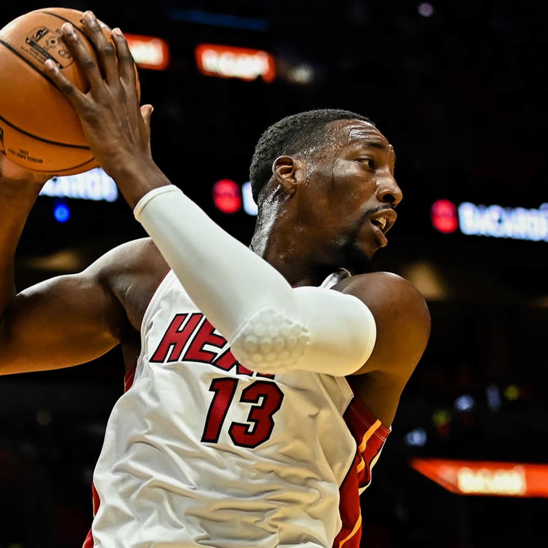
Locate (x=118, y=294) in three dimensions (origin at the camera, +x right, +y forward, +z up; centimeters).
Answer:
(-43, 266, -6)

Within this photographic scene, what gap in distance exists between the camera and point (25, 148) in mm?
2234

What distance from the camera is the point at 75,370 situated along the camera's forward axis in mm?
10164

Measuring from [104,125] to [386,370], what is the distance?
890mm

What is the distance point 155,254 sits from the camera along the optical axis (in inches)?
105

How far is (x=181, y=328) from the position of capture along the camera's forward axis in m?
2.41

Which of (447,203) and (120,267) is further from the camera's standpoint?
(447,203)

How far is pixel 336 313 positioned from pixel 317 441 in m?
0.37

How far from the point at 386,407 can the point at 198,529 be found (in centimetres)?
59

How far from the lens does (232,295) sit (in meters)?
1.93

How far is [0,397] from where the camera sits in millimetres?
9180

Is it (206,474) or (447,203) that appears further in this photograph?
(447,203)

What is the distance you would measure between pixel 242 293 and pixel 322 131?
971mm

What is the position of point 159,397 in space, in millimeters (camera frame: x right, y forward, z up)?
(-272, 2305, -293)

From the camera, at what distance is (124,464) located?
227cm

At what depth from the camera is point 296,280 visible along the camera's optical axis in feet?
8.68

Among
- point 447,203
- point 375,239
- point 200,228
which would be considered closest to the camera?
point 200,228

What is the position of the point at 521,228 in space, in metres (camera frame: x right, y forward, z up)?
(2.54, 9.94, 0.47)

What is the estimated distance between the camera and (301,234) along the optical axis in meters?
2.66

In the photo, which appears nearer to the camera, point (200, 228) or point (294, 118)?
point (200, 228)

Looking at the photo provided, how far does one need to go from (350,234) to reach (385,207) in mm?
115

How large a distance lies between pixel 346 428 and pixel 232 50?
818 centimetres

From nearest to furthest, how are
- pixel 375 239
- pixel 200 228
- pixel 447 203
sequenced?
pixel 200 228, pixel 375 239, pixel 447 203
